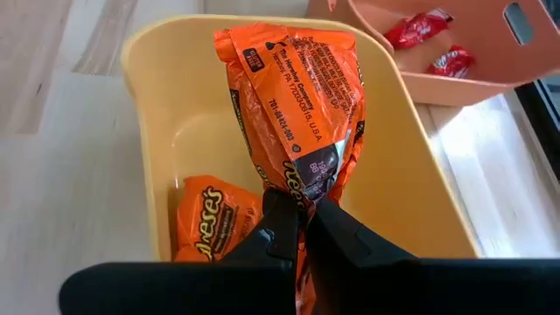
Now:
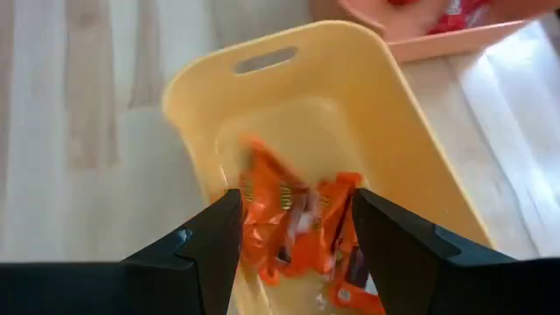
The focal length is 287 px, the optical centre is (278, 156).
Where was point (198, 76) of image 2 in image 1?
[176, 37]
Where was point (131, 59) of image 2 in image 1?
[93, 20]
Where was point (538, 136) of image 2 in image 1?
[505, 201]
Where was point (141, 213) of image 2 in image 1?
[47, 202]
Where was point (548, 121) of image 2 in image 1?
[512, 188]
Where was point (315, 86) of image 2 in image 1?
hidden
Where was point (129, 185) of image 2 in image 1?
[42, 163]
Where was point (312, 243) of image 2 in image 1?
hidden
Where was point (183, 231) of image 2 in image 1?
on the gripper
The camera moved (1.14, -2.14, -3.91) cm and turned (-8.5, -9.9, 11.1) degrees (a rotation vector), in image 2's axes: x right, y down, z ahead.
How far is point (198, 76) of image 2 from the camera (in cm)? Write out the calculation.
Match in image 1: (176, 37)
Lens distortion: small
Without the rotation = (176, 37) rotated by (8.5, 9.9, -11.1) degrees = (199, 10)
Disparity in y = 10 - 76 = -66 px
Pixels from centre = 10 - 156 = -146 px
Depth = (focal length × move down - pixels from centre × move ahead) / disparity = (287 × (-2.14) - (-146) × (-3.91)) / (-66) = (-614.18 - 570.86) / (-66) = -1185.04 / (-66) = 18.0 cm
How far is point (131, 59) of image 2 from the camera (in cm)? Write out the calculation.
Match in image 1: (93, 20)
Lens distortion: small
Without the rotation = (93, 20) rotated by (8.5, 9.9, -11.1) degrees = (121, 15)
Disparity in y = 15 - 59 = -44 px
Pixels from centre = 15 - 156 = -141 px
Depth = (focal length × move down - pixels from centre × move ahead) / disparity = (287 × (-2.14) - (-141) × (-3.91)) / (-44) = (-614.18 - 551.31) / (-44) = -1165.49 / (-44) = 26.5 cm
